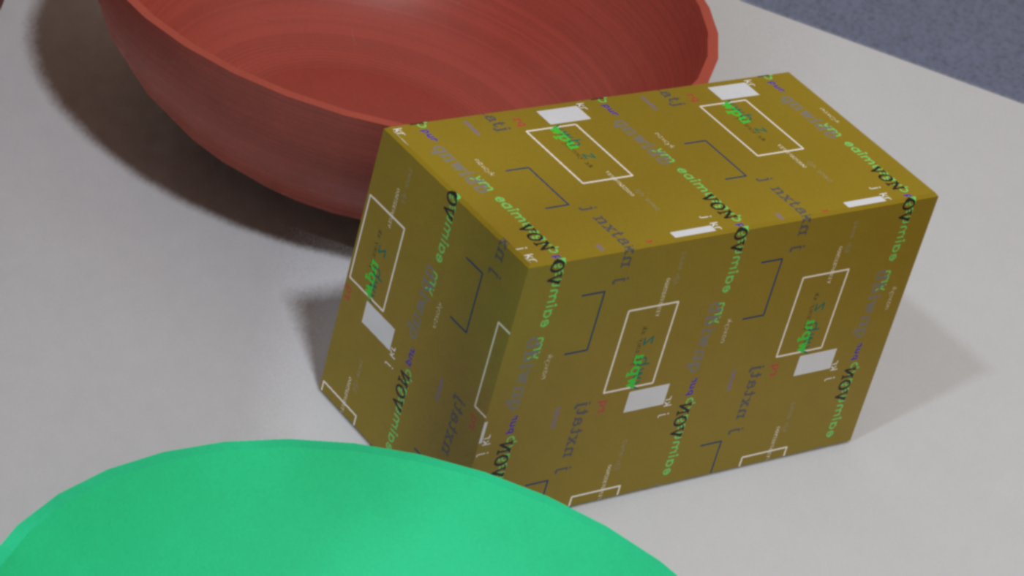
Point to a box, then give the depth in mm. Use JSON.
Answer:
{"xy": [625, 286], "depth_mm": 721}

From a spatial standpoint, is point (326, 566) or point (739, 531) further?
point (739, 531)

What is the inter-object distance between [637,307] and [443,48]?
0.21m

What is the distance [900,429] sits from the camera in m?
0.82

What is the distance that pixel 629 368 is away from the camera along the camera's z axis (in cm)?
73.9

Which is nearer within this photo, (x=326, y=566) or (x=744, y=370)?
(x=326, y=566)

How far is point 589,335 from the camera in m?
0.72

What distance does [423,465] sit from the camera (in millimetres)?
698

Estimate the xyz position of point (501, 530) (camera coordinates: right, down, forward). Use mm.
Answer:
(-2, 54, 696)

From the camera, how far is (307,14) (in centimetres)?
91.7

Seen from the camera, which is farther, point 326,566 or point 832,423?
point 832,423

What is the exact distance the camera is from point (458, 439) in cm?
72.9

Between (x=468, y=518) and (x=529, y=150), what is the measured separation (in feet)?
0.31

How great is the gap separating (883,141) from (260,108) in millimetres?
248

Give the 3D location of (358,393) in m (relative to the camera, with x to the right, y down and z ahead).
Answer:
(-0.037, 0.026, 0.760)

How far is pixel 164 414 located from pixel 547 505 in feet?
0.35

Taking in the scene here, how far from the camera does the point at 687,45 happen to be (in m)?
0.88

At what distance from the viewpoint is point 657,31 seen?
0.89 meters
